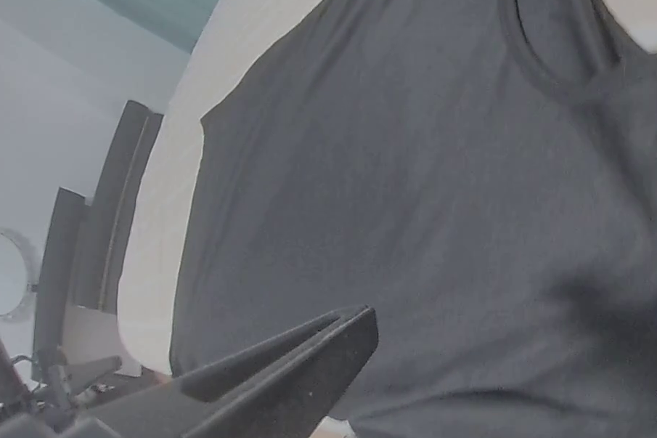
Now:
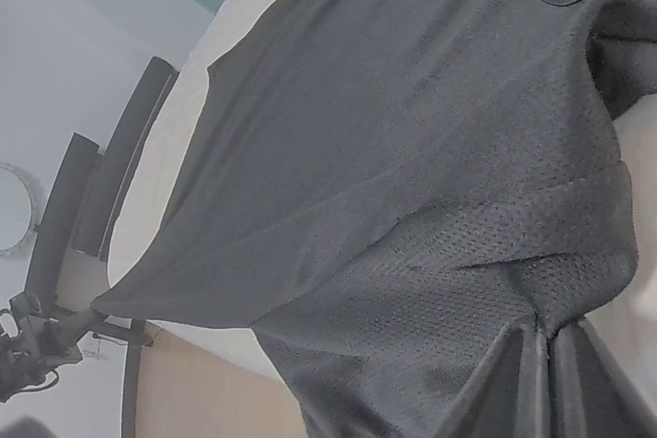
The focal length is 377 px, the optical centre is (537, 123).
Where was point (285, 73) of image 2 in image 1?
[288, 148]
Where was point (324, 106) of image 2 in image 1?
[338, 188]
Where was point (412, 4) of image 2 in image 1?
[409, 89]
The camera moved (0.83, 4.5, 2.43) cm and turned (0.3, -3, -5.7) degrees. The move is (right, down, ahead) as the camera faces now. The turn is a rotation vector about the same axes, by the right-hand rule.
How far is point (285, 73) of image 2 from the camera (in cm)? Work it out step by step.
Same point in image 1: (288, 148)
Lens distortion: too large to triangulate
Depth by eye ~ 28.4 cm
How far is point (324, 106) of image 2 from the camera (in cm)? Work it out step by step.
Same point in image 1: (338, 188)
Lens distortion: too large to triangulate
Depth by eye ~ 23.0 cm
